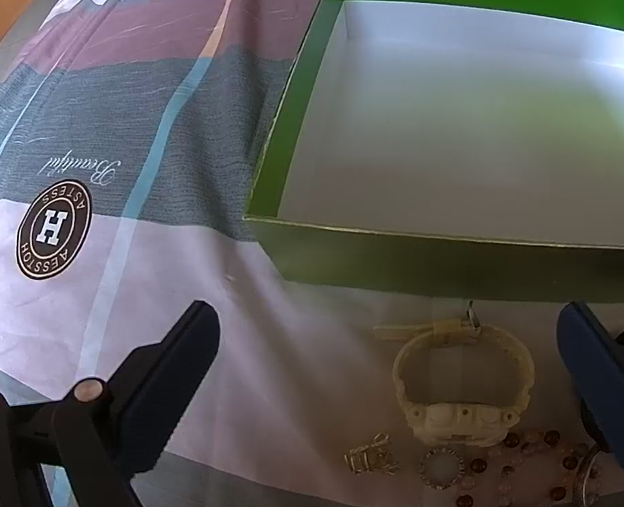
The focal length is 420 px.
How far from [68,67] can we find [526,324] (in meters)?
0.466

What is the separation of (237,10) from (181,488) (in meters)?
0.367

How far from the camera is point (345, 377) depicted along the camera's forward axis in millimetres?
202

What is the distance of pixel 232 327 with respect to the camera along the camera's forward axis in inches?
8.71

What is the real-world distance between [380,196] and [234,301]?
0.335 ft

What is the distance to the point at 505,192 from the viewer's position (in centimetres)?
22.4

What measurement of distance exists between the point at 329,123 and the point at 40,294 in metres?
0.239

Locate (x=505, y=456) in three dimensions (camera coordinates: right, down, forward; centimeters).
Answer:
(8.7, 10.3, 17.0)

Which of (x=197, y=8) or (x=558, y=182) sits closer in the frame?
(x=558, y=182)

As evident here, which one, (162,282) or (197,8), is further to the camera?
(197,8)

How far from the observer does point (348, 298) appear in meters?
0.217

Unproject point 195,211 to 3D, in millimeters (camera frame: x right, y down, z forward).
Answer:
(-73, -24, 254)

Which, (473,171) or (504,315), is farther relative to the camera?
(473,171)

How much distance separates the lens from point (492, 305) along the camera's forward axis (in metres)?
0.201

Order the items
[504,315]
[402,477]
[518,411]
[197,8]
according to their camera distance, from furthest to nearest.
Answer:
[197,8] → [504,315] → [402,477] → [518,411]

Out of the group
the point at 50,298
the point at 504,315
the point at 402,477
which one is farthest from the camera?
the point at 50,298

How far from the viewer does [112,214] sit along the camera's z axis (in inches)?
10.51

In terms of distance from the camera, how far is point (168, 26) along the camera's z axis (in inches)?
13.82

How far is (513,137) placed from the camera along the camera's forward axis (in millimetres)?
237

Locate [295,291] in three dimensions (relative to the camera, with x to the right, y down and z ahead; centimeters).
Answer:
(-0.9, 2.0, 22.4)

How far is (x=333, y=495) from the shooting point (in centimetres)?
17.9

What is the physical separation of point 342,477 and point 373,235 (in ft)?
0.395

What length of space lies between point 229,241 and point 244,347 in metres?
0.063
